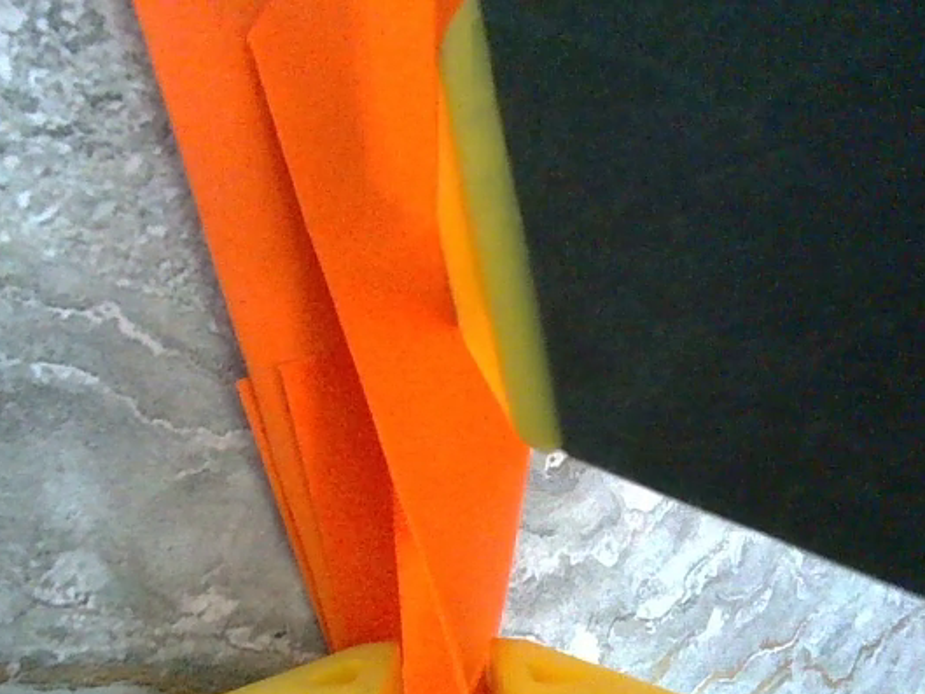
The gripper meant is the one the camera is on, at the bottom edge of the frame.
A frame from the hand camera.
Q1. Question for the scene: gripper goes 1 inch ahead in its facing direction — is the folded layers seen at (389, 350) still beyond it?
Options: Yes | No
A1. No

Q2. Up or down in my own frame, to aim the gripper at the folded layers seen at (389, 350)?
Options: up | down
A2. up

